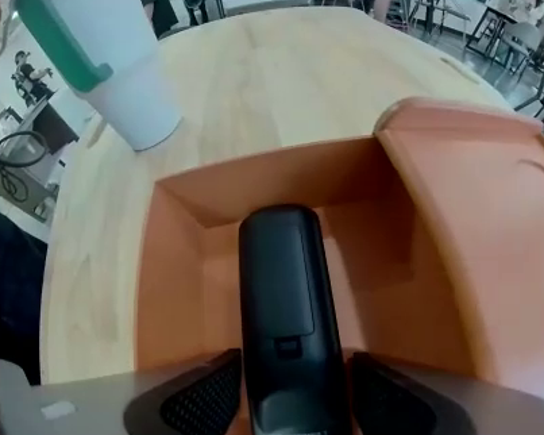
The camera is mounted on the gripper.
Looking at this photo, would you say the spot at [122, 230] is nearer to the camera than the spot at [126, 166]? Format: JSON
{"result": true}

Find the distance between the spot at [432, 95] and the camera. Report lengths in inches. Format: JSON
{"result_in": 8.6}

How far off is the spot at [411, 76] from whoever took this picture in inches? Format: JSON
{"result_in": 9.8}

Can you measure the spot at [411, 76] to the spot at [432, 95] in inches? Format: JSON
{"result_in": 2.2}

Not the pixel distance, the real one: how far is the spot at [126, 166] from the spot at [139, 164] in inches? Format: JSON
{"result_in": 0.9}

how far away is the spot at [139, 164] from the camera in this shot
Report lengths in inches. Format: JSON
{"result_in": 9.0}

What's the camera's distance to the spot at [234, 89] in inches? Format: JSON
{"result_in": 10.7}

